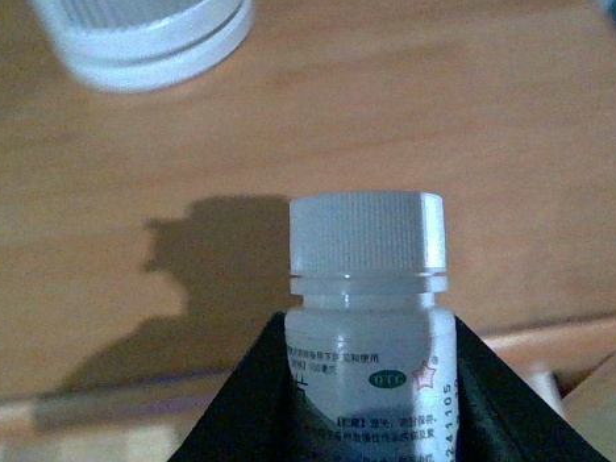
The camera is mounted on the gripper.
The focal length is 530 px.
<question>In this picture, how far from the camera is the spot at pixel column 413, row 283 in centimetres?</question>
<answer>8.2 centimeters, roughly.</answer>
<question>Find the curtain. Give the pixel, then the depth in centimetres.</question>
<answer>I can't spot any curtain.</answer>
<question>Point to the medicine bottle, then give the depth in centimetres.</question>
<answer>column 369, row 288, 8.1 centimeters</answer>
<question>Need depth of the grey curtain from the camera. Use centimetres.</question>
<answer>I can't find the grey curtain in this picture.</answer>
<question>Is the distance from the camera to the spot at pixel column 582, row 145 greater than the distance to the spot at pixel column 303, row 357?</question>
<answer>Yes</answer>
